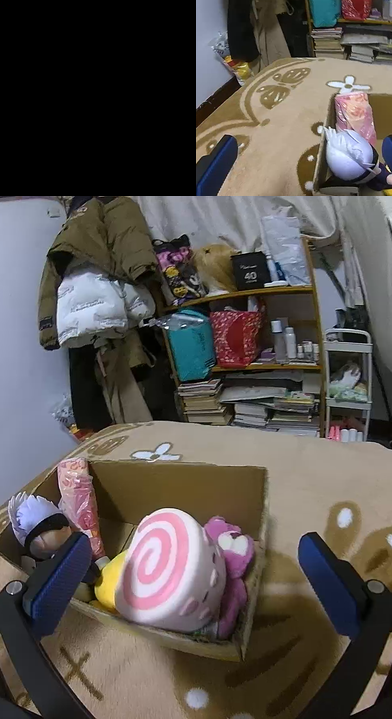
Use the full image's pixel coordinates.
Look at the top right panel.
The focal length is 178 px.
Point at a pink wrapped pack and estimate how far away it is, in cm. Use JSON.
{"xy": [354, 116], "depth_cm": 21.8}
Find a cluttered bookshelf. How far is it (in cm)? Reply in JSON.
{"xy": [364, 13], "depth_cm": 97.1}
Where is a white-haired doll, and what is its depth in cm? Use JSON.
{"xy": [350, 155], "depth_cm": 15.3}
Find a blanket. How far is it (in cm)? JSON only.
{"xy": [269, 128], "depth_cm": 35.8}
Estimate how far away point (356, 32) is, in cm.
111.0
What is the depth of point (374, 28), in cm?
105.2
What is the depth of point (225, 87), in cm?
123.5
